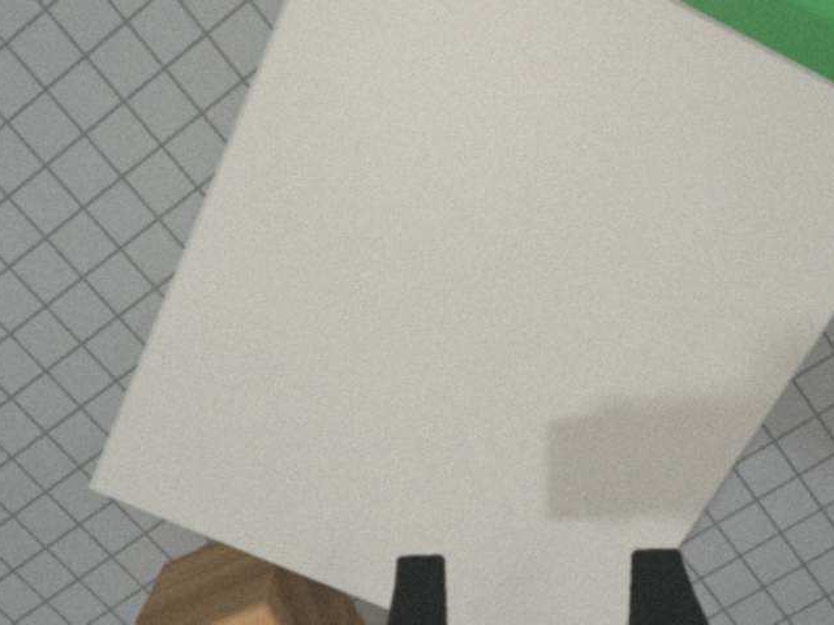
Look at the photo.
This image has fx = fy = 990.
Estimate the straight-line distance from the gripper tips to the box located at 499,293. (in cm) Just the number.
5.3
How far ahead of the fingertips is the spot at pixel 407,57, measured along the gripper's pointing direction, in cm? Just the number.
3.8
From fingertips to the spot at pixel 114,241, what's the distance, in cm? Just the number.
11.1
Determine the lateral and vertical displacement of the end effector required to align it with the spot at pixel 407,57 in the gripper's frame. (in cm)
left 2.0, then up 7.6
